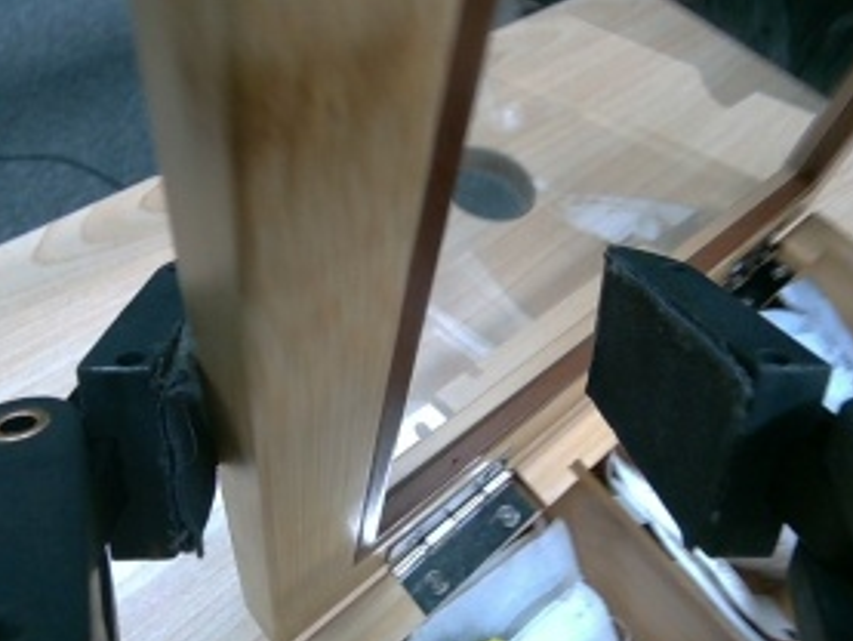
Find the depth of the hinge at (488, 510). -> 6.0 inches
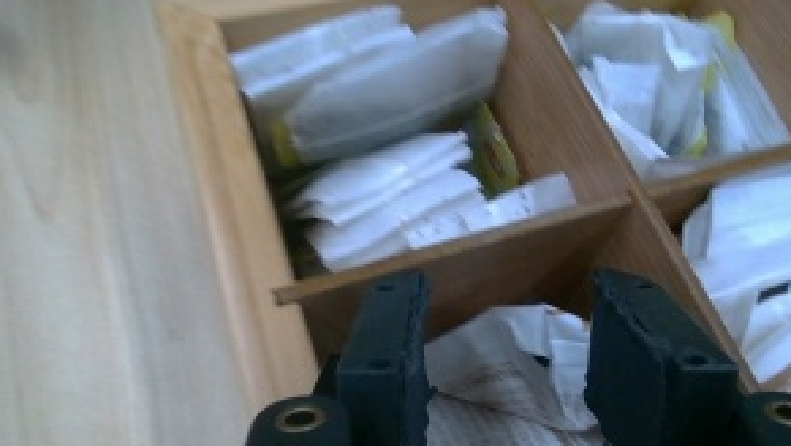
Find the depth of the white packet at (390, 96). -> 5.5 inches
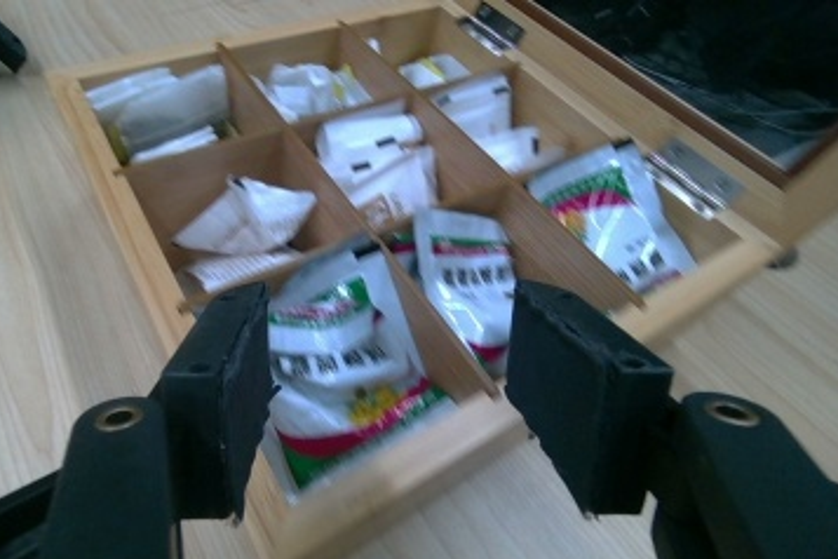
Find the depth of the white packet at (252, 219). -> 8.4 inches
